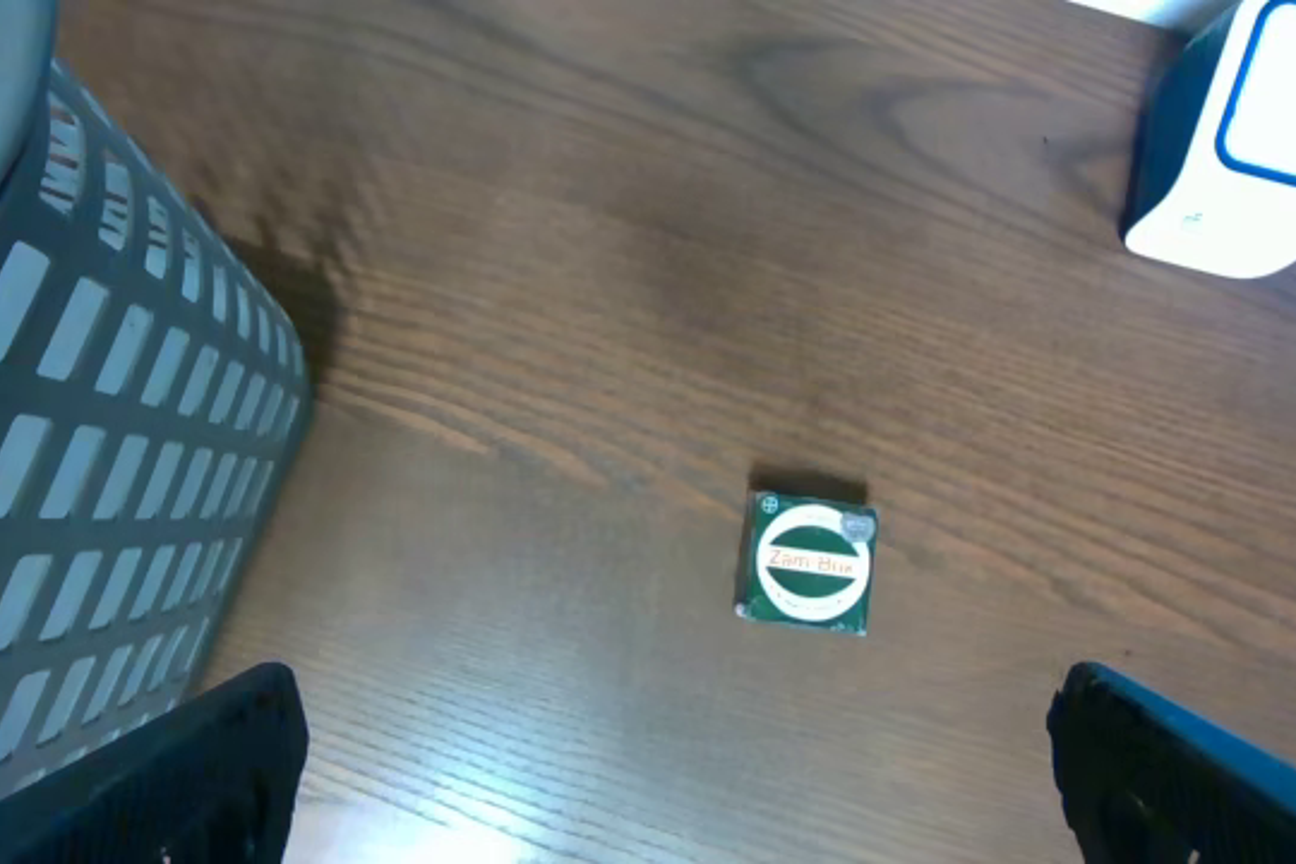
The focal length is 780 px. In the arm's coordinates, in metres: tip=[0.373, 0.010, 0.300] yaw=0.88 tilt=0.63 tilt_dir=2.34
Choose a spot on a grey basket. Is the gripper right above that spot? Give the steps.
Grey basket: pixel (102, 375)
Going straight down, the gripper lands at: (613, 600)
Error right in the picture ≈ -0.142 m
Error up in the picture ≈ 0.067 m
Picture right, in the arm's axes = (cos(yaw), sin(yaw)) = (cos(0.88), sin(0.88)) = (0.637, 0.771)
Picture up, in the arm's axes = (-sin(yaw), cos(yaw)) = (-0.771, 0.637)
Move = error right × picture right + error up × picture up = -0.142 × (0.637, 0.771) + 0.067 × (-0.771, 0.637) = (-0.142, -0.067) m
Goal = tip + move = (0.373, 0.010) + (-0.142, -0.067) = (0.231, -0.057) m
Distance to move = √((-0.142)² + (-0.067)²) = 0.157 m
Lined up (within 0.02 m)? 0.157 ≥ 0.02, so no
